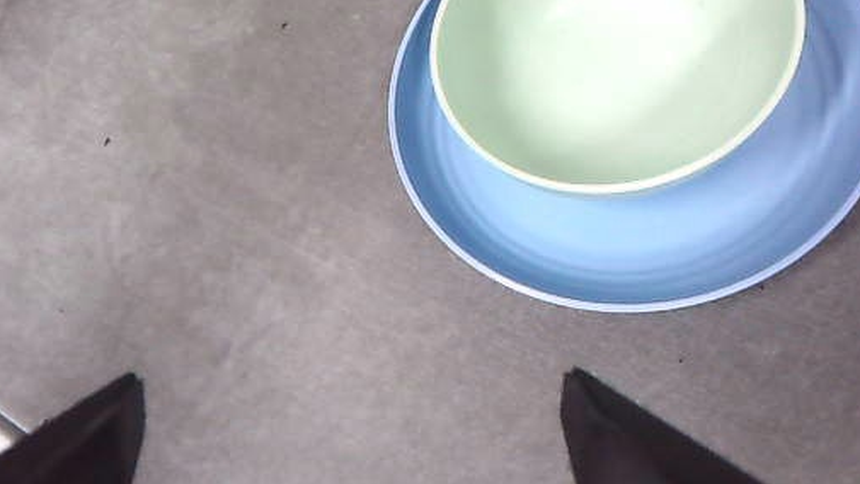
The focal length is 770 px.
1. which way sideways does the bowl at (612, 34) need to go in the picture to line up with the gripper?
left
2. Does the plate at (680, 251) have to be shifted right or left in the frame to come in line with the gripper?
left
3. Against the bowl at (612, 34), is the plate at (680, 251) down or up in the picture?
down
